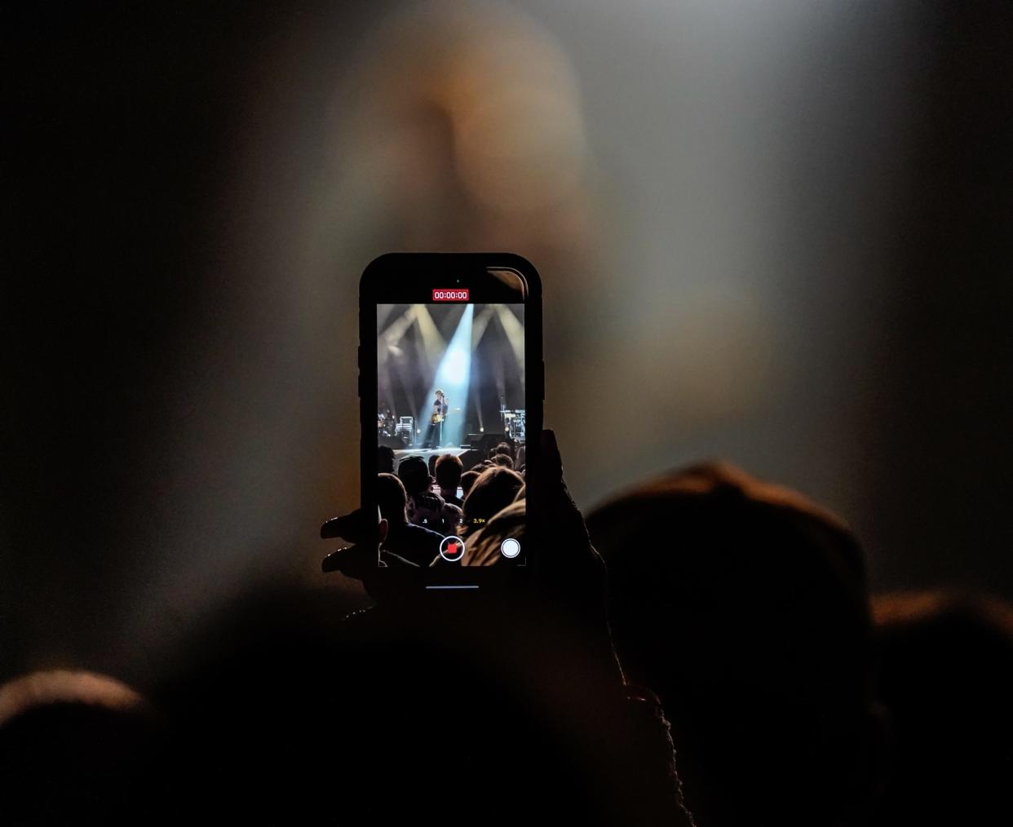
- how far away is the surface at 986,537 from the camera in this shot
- 18.1 inches
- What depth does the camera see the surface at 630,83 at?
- 17.6 inches
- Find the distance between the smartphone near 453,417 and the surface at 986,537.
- 9.7 inches
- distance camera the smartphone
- 16.6 inches
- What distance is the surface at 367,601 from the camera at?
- 17.5 inches
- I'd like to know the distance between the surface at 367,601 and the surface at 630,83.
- 10.0 inches
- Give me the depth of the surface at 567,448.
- 17.5 inches
